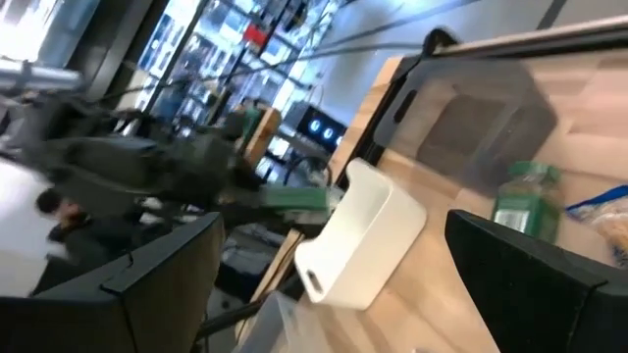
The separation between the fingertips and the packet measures 24 centimeters.
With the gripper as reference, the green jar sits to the right.
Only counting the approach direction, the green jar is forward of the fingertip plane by 16 centimeters.
